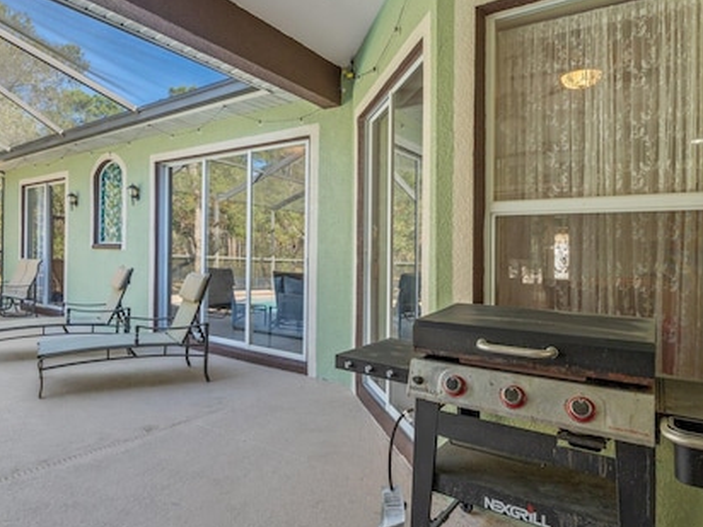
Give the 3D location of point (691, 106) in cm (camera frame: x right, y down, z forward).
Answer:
(132, -62, 194)

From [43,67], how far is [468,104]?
16.5 feet

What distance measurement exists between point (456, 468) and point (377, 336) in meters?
2.02

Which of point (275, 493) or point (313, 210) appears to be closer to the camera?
point (275, 493)

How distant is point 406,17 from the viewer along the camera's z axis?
2.77 meters

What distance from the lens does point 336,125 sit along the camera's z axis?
4.36 m

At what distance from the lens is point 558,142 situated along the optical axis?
2.19 m

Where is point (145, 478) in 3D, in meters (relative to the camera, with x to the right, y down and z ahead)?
(-1.11, 1.15, 2.43)

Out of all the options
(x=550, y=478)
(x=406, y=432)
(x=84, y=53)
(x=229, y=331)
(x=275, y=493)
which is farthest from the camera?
(x=229, y=331)

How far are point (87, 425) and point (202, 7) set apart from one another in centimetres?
290

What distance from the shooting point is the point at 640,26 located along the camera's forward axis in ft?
6.66

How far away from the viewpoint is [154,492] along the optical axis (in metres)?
2.30

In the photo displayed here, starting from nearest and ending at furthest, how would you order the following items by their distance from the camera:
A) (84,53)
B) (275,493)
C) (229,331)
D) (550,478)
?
(550,478), (275,493), (84,53), (229,331)

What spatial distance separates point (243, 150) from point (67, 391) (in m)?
3.00

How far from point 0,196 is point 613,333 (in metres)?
11.0

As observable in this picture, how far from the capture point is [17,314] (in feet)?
25.7

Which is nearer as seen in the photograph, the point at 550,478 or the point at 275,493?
the point at 550,478

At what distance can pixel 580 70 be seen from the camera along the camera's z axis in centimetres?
214

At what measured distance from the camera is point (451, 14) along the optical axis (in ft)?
7.44

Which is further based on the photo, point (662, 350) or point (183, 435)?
point (183, 435)

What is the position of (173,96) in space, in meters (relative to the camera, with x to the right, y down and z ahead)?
(-2.01, -1.87, 4.95)

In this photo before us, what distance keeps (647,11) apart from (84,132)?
6.39 metres

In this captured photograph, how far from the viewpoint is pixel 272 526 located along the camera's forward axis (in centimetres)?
210
